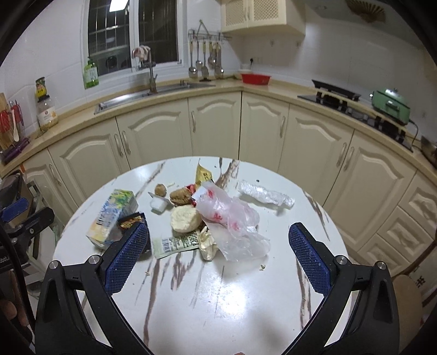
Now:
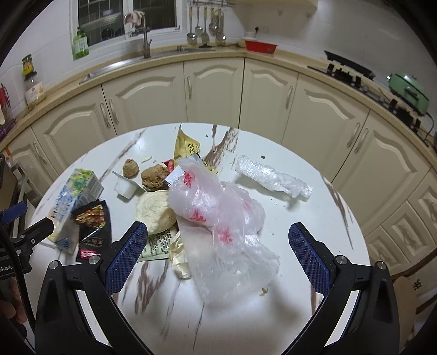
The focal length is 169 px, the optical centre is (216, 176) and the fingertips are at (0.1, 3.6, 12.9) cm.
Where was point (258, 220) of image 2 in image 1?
[255, 219]
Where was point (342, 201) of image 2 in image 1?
[320, 208]
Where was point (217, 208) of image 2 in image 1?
[229, 211]
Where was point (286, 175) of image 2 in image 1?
[274, 192]
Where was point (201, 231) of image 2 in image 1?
[219, 226]
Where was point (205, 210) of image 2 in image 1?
[222, 211]
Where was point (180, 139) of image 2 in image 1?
[198, 169]
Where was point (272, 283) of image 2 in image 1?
[268, 261]
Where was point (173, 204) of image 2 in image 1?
[201, 209]
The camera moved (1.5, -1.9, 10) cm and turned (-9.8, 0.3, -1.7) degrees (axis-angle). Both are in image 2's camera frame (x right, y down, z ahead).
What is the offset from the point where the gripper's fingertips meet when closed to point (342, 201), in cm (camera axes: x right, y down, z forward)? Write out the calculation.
Same point in image 1: (320, 208)
Lens distortion: too large to triangulate
Depth ≈ 21.1 cm
Right of the camera ≈ 20.0 cm
Down from the camera ≈ 4.1 cm
Offset = (right, down, depth) - fingertips = (20.0, 4.1, 21.1) - (0.1, 3.6, 12.9) = (19.9, 0.5, 8.2) cm
If I closed now, would that point be between the fingertips? no
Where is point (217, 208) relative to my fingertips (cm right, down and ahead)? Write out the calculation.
Same point in image 1: (229, 211)
Lens distortion: small
Without the rotation = (229, 211) rotated by (9.8, -0.3, 1.7) degrees = (227, 182)
Parallax in y = 182 - 208 = -26 px
Pixels from centre = 182 - 176 = 6 px
Depth = (focal length · move down - pixels from centre · move ahead) / parallax = (169 · (-1.9) - 6 · 10) / (-26) = (-321.1 - 60) / (-26) = -381.1 / (-26) = 14.7 cm
Right of the camera = (x - centre x) · depth / focal length = (217 - 216) · 14.7 / 169 = 0.1 cm
Down from the camera = (y - centre y) · depth / focal length = (208 - 176) · 14.7 / 169 = 2.8 cm
Offset = (right, down, depth) - fingertips = (0.1, 2.8, 14.7) - (0.1, 3.6, 12.9) = (0.0, -0.8, 1.8) cm
If I closed now, would that point be between the fingertips? no
